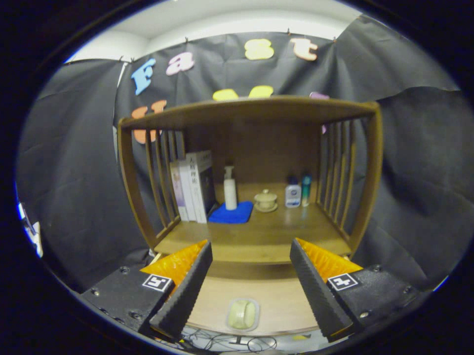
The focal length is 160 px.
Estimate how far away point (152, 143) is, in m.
0.83
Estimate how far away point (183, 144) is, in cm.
56.7
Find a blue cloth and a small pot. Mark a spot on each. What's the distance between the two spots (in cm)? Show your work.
Blue cloth: pixel (232, 217), depth ≈ 51.9 cm
Small pot: pixel (265, 198), depth ≈ 56.7 cm
Gap in the image plane ≈ 13.2 cm
Depth gap = 56.7 − 51.9 = 4.8 cm
Distance = √(gap in the image plane² + depth gap²) = √(13.2² + 4.8²) = 14.0 cm
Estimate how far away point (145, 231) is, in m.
0.33
